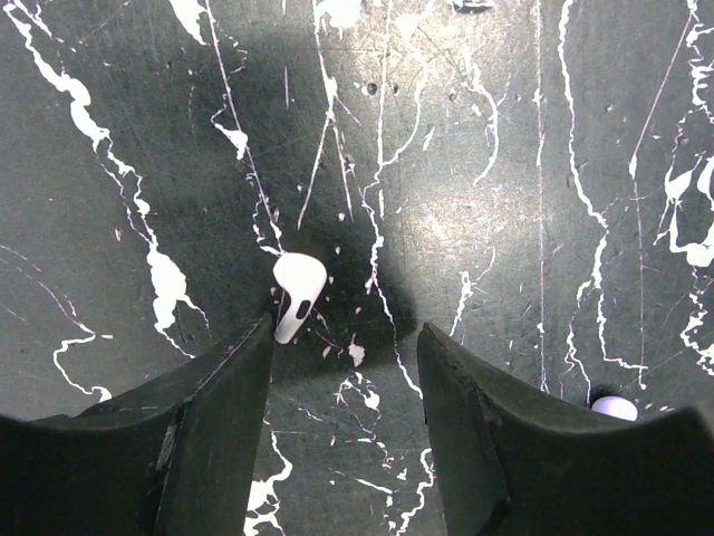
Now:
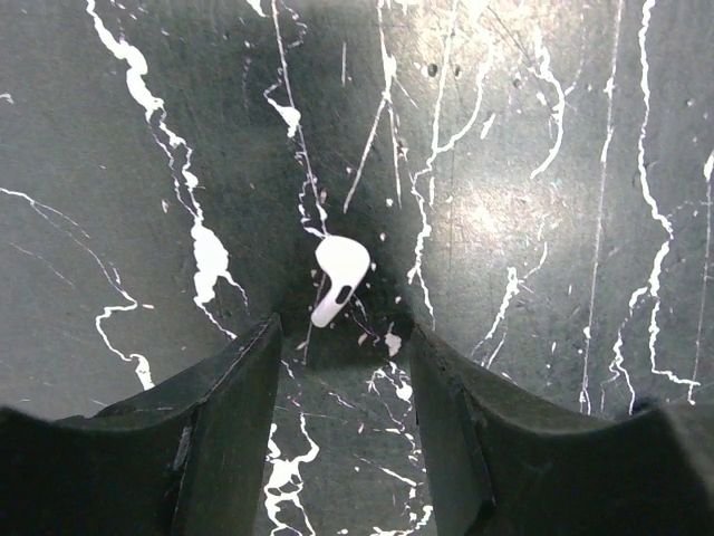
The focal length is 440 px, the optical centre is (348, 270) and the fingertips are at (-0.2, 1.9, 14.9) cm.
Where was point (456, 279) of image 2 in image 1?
[412, 286]
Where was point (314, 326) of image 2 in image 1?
[277, 343]
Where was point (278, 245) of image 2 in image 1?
[235, 265]
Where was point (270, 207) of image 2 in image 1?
[225, 228]
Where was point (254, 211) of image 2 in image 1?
[209, 234]
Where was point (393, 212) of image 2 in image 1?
[345, 226]
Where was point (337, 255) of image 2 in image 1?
[294, 271]
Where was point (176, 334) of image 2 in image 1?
[138, 362]
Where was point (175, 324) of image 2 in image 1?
[136, 352]
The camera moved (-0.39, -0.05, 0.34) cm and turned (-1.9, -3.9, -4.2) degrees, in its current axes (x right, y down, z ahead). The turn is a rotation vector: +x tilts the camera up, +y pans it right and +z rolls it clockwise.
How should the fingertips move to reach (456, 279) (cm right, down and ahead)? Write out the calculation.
Same point in image 1: (412, 286)
Lens distortion: small
With the camera's turn undone = (412, 286) rotated by (1.9, 3.9, 4.2) degrees = (442, 277)
Parallax in x = 442 - 456 = -14 px
Pixels from centre = 442 - 348 = 94 px
Depth = (focal length * move right - pixels from centre * move ahead) / parallax = (440 * (-0.39) - 94 * 0.34) / (-14) = (-171.6 - 31.96) / (-14) = -203.56 / (-14) = 14.5 cm
Right of the camera = (x - centre x) * depth / focal length = (456 - 348) * 14.5 / 440 = 3.6 cm
Down from the camera = (y - centre y) * depth / focal length = (279 - 270) * 14.5 / 440 = 0.3 cm
Offset = (right, down, depth) - fingertips = (3.6, 0.3, 14.5) - (-0.2, 1.9, 14.9) = (3.8, -1.6, -0.4) cm
Between the fingers? maybe
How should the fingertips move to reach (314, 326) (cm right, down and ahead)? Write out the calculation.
Same point in image 1: (277, 343)
Lens distortion: small
With the camera's turn undone = (277, 343) rotated by (1.9, 3.9, 4.2) degrees = (303, 323)
Parallax in x = 303 - 314 = -11 px
Pixels from centre = 303 - 348 = -45 px
Depth = (focal length * move right - pixels from centre * move ahead) / parallax = (440 * (-0.39) - (-45) * 0.34) / (-11) = (-171.6 - (-15.3)) / (-11) = -156.3 / (-11) = 14.2 cm
Right of the camera = (x - centre x) * depth / focal length = (314 - 348) * 14.2 / 440 = -1.1 cm
Down from the camera = (y - centre y) * depth / focal length = (326 - 270) * 14.2 / 440 = 1.8 cm
Offset = (right, down, depth) - fingertips = (-1.1, 1.8, 14.2) - (-0.2, 1.9, 14.9) = (-0.9, -0.1, -0.7) cm
Between the fingers? yes
